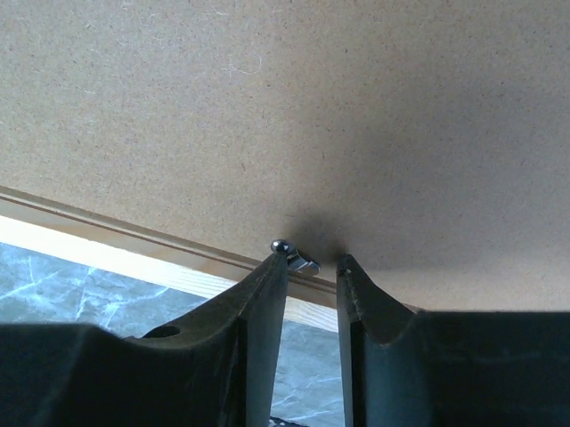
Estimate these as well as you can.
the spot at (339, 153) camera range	0.12 m
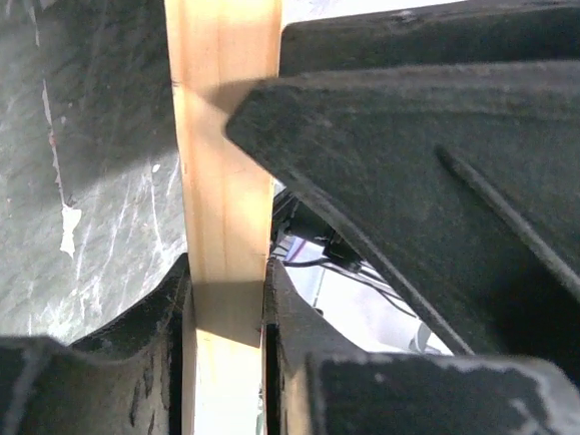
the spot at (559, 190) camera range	0.07 m
